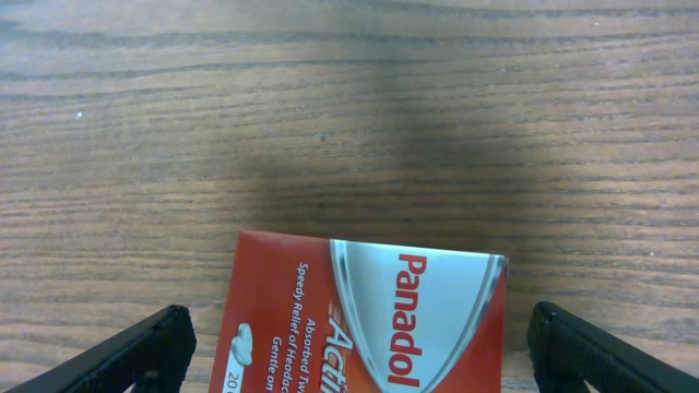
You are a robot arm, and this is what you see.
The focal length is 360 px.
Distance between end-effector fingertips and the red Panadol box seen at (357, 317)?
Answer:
3 mm
